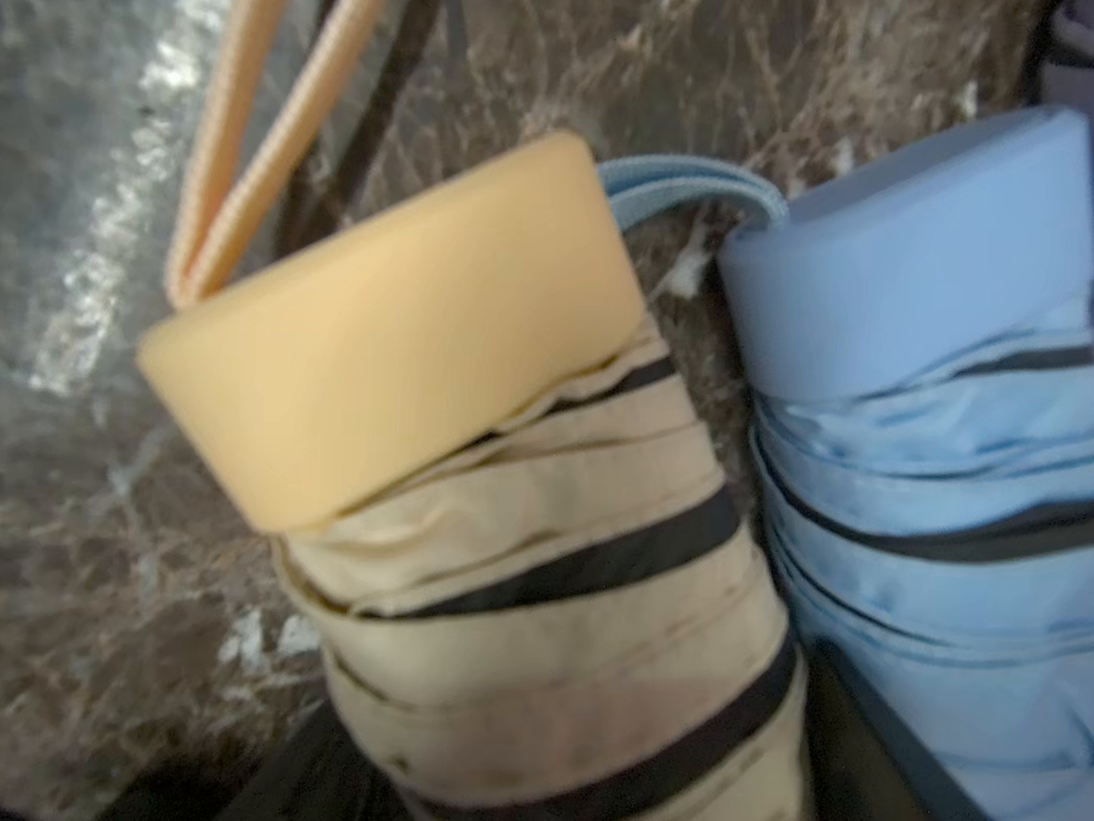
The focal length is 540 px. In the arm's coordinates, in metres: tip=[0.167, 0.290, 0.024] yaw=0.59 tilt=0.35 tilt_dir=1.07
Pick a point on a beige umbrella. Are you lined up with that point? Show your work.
Beige umbrella: at (537, 605)
Spot straight below the gripper: (571, 630)
Gap right in the picture ≈ -0.016 m
Gap up in the picture ≈ 0.039 m
Picture right, in the arm's axes = (cos(yaw), sin(yaw)) = (cos(0.59), sin(0.59)) = (0.831, 0.556)
Picture up, in the arm's axes = (-sin(yaw), cos(yaw)) = (-0.556, 0.831)
Move = gap right × picture right + gap up × picture up = -0.016 × (0.831, 0.556) + 0.039 × (-0.556, 0.831) = (-0.035, 0.024) m
Target = tip + move = (0.167, 0.290) + (-0.035, 0.024) = (0.132, 0.314) m
Length of the move = √((-0.035)² + 0.024²) = 0.042 m
Lined up (within 0.02 m)? 0.042 ≥ 0.02, so no
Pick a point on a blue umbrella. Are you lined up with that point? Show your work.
Blue umbrella: at (956, 480)
Spot straight below the gripper: (571, 630)
Gap right in the picture ≈ 0.048 m
Gap up in the picture ≈ 0.041 m
Picture right, in the arm's axes = (cos(yaw), sin(yaw)) = (cos(0.59), sin(0.59)) = (0.831, 0.556)
Picture up, in the arm's axes = (-sin(yaw), cos(yaw)) = (-0.556, 0.831)
Move = gap right × picture right + gap up × picture up = 0.048 × (0.831, 0.556) + 0.041 × (-0.556, 0.831) = (0.017, 0.061) m
Target = tip + move = (0.167, 0.290) + (0.017, 0.061) = (0.184, 0.351) m
Length of the move = √(0.017² + 0.061²) = 0.063 m
Lined up (within 0.02 m)? 0.063 ≥ 0.02, so no
